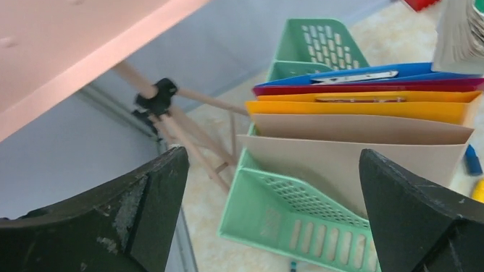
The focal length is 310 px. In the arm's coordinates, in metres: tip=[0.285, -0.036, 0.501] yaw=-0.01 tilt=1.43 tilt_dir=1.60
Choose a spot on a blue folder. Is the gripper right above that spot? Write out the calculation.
Blue folder: pixel (416, 71)
Going straight down, the gripper lands at: (355, 266)
Error right in the picture ≈ 0.110 m
Error up in the picture ≈ 0.152 m
Picture right, in the arm's axes = (cos(yaw), sin(yaw)) = (cos(-0.01), sin(-0.01)) = (1.000, -0.010)
Picture up, in the arm's axes = (-sin(yaw), cos(yaw)) = (0.010, 1.000)
Move = error right * picture right + error up * picture up = 0.110 * (1.000, -0.010) + 0.152 * (0.010, 1.000) = (0.112, 0.151) m
New position = tip + move = (0.285, -0.036) + (0.112, 0.151) = (0.397, 0.115) m
Distance to move = sqrt(0.112^2 + 0.151^2) = 0.188 m
Lined up (within 0.02 m)? 0.188 >= 0.02, so no
